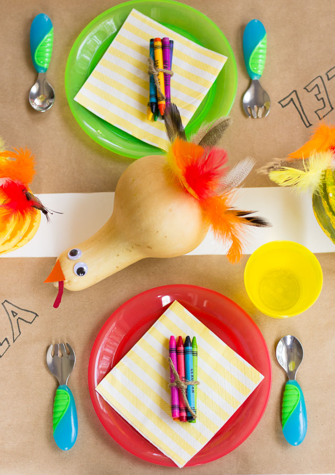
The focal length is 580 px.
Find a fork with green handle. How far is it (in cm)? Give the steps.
Location: (63, 396)
Opposite edges: (60, 344), (66, 450)
Size in the image = √((66 − 60)² + (450 − 344)²) = 106 px
True size ≈ 11.9 cm
Distance from the camera = focal length × true size / size in the image = 580 × 11.9 / 106 = 65.1 cm
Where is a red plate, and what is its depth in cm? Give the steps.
Location: (219, 324)
Opposite edges: (95, 343), (270, 385)
Size in the image = √((270 − 95)² + (385 − 343)²) = 180 px
True size ≈ 20.5 cm
Distance from the camera = focal length × true size / size in the image = 580 × 20.5 / 180 = 66.1 cm
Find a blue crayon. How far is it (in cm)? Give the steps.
Location: (189, 374)
Opposite edges: (187, 336), (191, 420)
Size in the image = √((191 − 187)² + (420 − 336)²) = 84 px
True size ≈ 9.2 cm
Distance from the camera = focal length × true size / size in the image = 580 × 9.2 / 84 = 63.5 cm
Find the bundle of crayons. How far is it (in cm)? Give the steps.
Location: (185, 373)
Opposite edges: (181, 337), (184, 421)
Size in the image = √((184 − 181)² + (421 − 337)²) = 84 px
True size ≈ 9.3 cm
Distance from the camera = focal length × true size / size in the image = 580 × 9.3 / 84 = 64.2 cm
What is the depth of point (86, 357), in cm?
67.5
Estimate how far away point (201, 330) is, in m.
0.660
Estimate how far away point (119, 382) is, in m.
0.653
